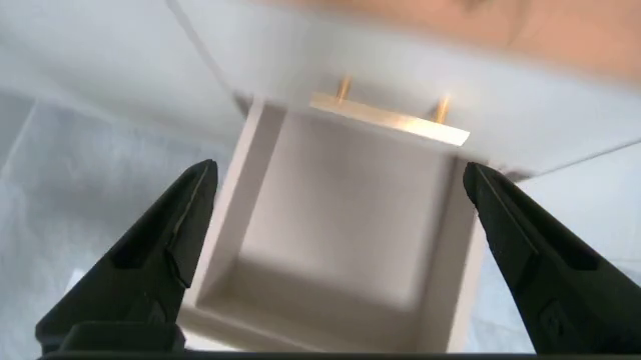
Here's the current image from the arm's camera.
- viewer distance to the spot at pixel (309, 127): 599 mm.
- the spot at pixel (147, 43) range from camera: 326 mm.
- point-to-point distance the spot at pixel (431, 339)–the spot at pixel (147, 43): 515 mm.
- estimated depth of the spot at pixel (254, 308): 530 mm.
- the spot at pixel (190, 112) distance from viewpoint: 538 mm.
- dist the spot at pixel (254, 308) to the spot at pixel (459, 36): 487 mm.
